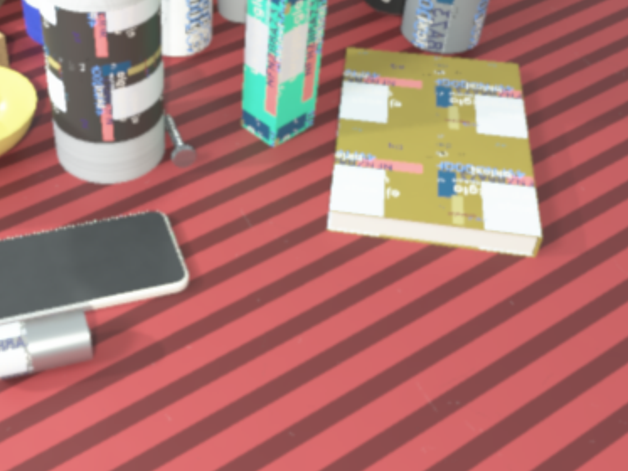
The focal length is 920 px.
How far does the box at column 287, row 10 lie from the point of view of this shot?
[1] 36.0 cm [2] 19.5 cm [3] 66.3 cm
Answer: 3
For this image, determine the depth of the battery at column 39, row 343.
[1] 5.9 cm [2] 55.4 cm [3] 12.4 cm [4] 26.3 cm
Answer: 2
I'd like the distance from the camera to point column 423, row 19.
[1] 36.4 cm [2] 84.2 cm [3] 128.2 cm [4] 55.3 cm
Answer: 2
Give me the depth of point column 149, row 160.
[1] 119.2 cm [2] 71.1 cm
Answer: 2
Quick one: depth of point column 351, row 64?
[1] 236.9 cm [2] 138.4 cm [3] 80.9 cm
Answer: 3
Camera distance of point column 475, row 128?
[1] 51.3 cm [2] 34.7 cm [3] 112.1 cm [4] 75.8 cm
Answer: 4
What depth would a depth sensor at the camera report for point column 379, row 118?
[1] 75.8 cm [2] 128.4 cm
Answer: 1
Estimate the distance that separates the battery at column 39, row 343 and the box at column 287, row 10.
[1] 14.1 cm [2] 29.5 cm
Answer: 2
